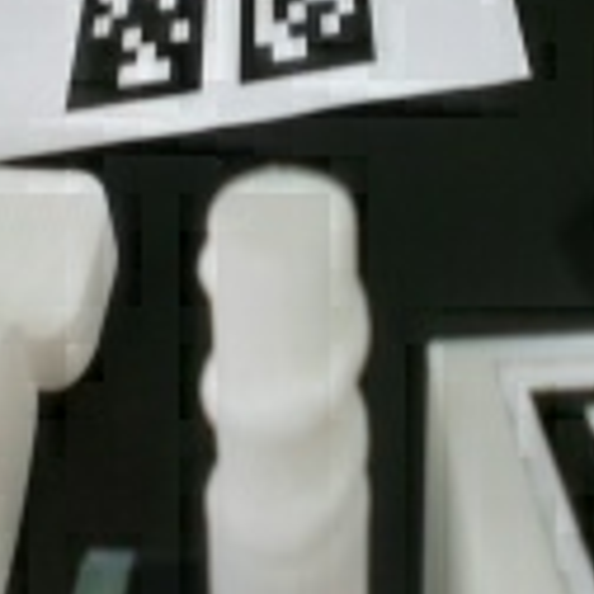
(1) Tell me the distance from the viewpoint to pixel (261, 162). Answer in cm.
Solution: 24.0 cm
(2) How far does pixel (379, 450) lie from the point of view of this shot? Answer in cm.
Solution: 19.4 cm
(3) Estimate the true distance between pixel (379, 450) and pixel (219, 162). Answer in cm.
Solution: 8.2 cm
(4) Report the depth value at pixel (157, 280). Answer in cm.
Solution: 22.4 cm
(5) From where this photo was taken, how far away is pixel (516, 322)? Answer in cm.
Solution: 20.6 cm
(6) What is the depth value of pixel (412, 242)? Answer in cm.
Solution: 22.0 cm
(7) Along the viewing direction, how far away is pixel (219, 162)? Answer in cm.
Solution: 24.2 cm
